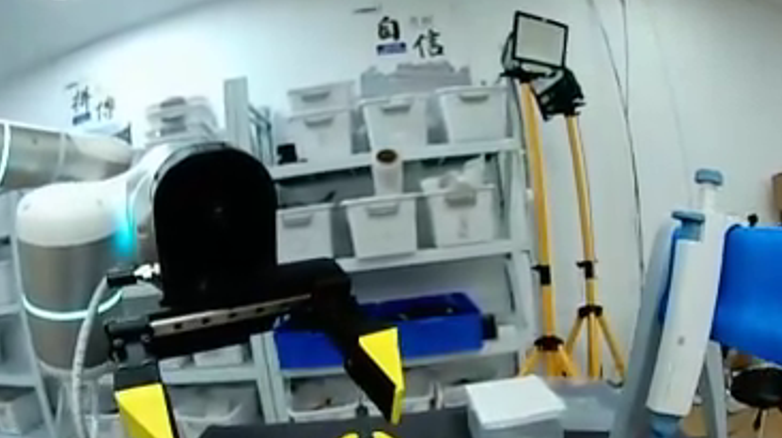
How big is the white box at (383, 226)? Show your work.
Physical span ≈ 24.8 cm
Opposite edges: (351, 229), (415, 224)
Span in pixels = √((415 - 351)² + (229 - 224)²) = 64 px
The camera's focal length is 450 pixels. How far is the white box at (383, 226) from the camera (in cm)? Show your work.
Distance = focal length · physical span / span in pixels = 450 · 24.8 / 64 = 174.4 cm
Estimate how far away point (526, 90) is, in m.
1.63
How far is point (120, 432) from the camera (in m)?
1.91
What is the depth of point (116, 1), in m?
1.98
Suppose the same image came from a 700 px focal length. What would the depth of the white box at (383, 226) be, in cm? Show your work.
Distance = focal length · physical span / span in pixels = 700 · 24.8 / 64 = 271.2 cm
